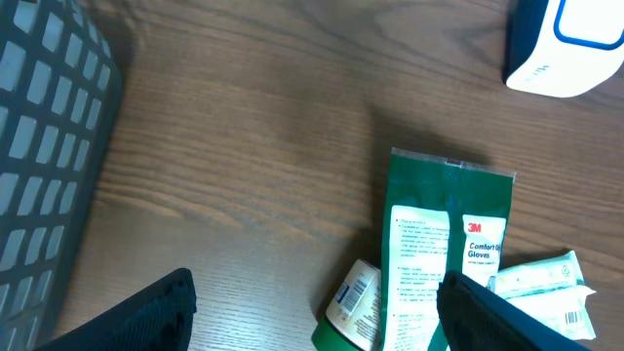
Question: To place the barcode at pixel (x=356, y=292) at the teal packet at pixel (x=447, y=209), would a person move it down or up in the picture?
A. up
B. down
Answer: A

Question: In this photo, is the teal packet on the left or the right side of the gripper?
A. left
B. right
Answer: B

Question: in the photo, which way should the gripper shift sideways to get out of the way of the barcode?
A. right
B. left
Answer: B

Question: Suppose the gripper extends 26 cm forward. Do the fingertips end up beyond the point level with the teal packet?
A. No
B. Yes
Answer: B

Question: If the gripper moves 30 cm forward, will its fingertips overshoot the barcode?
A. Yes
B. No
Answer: A

